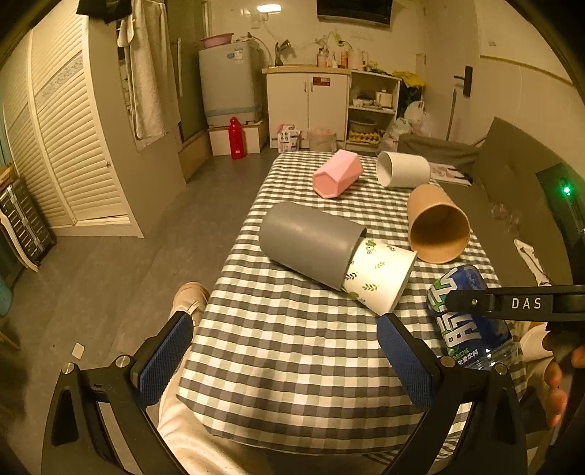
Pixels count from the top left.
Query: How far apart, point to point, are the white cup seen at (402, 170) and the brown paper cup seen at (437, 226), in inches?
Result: 5.2
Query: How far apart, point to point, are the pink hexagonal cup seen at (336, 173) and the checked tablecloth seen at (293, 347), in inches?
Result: 10.6
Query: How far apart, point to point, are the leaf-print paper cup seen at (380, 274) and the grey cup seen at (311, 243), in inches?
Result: 2.8
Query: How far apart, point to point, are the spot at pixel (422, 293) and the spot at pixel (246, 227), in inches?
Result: 9.8
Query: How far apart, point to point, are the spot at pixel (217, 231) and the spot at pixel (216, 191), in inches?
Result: 17.2
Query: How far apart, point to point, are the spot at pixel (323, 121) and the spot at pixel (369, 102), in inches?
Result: 20.7
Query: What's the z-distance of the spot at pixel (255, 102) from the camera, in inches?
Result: 64.0
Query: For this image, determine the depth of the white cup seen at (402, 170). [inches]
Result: 14.1
